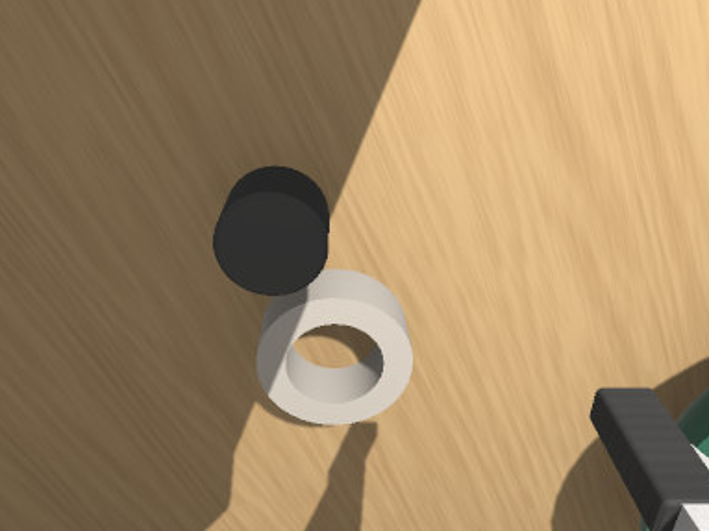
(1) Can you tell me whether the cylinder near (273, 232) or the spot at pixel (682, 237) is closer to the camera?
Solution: The cylinder near (273, 232).
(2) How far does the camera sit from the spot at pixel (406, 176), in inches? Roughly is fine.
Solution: 7 inches.
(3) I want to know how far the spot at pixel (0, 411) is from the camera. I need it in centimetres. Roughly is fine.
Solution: 22 centimetres.
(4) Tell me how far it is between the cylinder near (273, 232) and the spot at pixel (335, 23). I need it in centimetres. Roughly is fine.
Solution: 6 centimetres.
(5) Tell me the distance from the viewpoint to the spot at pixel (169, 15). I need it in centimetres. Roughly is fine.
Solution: 16 centimetres.
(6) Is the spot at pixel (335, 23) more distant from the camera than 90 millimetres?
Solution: Yes.
